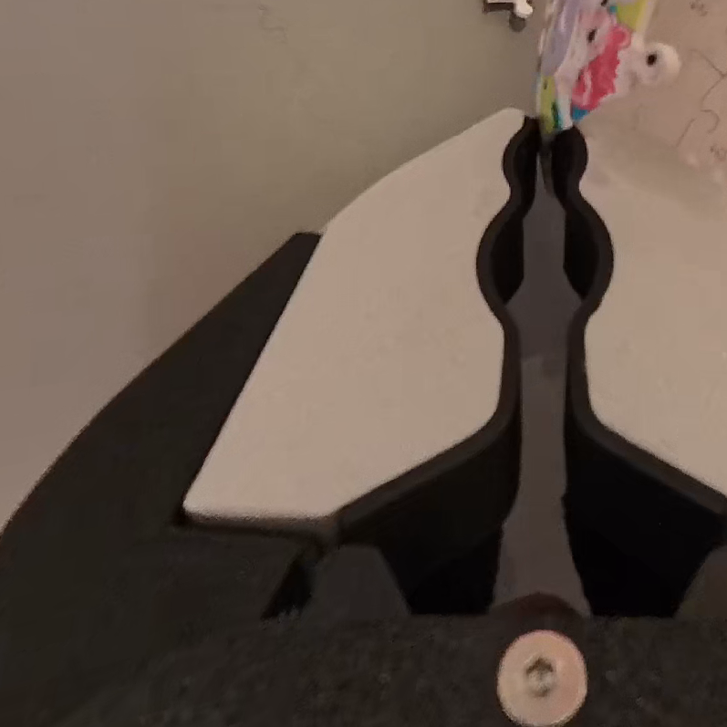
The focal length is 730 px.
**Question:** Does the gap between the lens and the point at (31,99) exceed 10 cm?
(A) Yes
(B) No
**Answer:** A

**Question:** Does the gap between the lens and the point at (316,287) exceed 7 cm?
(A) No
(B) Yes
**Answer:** B

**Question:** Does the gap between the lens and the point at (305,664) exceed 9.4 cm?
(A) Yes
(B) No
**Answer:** B

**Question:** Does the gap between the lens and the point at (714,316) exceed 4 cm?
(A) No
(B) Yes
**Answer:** B

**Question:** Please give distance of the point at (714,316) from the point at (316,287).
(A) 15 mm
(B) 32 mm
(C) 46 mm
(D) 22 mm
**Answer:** C

